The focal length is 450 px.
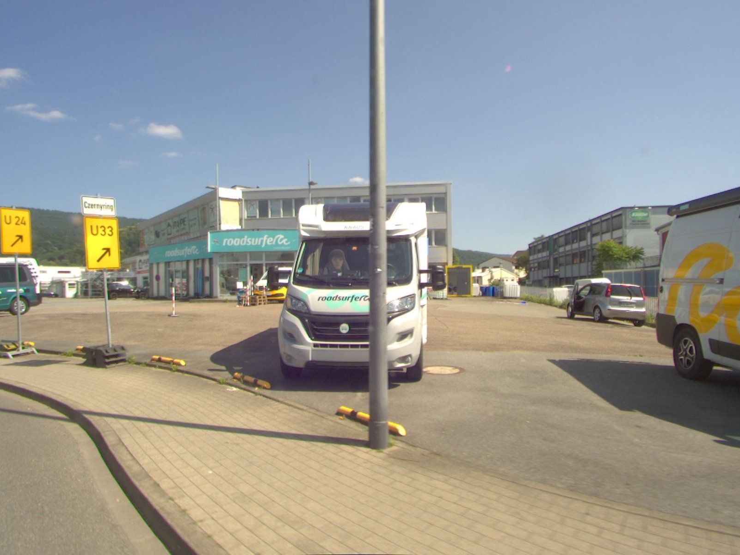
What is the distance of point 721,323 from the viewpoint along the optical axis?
6.10m

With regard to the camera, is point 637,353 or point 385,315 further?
point 637,353

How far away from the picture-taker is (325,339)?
5863 mm

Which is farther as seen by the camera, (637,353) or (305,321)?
(637,353)

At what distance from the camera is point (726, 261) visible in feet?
20.1

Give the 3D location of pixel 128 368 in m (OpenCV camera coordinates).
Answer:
(-4.28, 1.55, 7.89)

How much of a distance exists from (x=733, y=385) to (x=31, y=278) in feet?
70.7

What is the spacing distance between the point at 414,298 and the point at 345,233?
1563 mm

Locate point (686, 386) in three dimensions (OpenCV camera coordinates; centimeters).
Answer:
(438, 145, 642)

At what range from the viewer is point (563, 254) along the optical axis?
261 feet

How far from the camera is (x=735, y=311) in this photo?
5857 mm

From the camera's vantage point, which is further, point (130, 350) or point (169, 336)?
point (169, 336)

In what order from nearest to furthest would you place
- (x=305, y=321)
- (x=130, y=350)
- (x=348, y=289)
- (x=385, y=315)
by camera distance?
(x=385, y=315) → (x=305, y=321) → (x=348, y=289) → (x=130, y=350)

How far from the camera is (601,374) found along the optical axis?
6.99 meters

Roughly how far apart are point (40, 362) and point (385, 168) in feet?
27.6

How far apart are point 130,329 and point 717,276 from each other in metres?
12.8

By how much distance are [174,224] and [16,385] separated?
183ft

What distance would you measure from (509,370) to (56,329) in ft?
39.5

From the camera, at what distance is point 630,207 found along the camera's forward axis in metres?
57.1

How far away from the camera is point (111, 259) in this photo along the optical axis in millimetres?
8152

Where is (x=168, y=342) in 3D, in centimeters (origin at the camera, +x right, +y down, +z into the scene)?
(-469, 145, 1038)

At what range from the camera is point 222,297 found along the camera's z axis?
99.3ft

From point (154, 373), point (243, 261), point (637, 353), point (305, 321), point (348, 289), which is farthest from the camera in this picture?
point (243, 261)
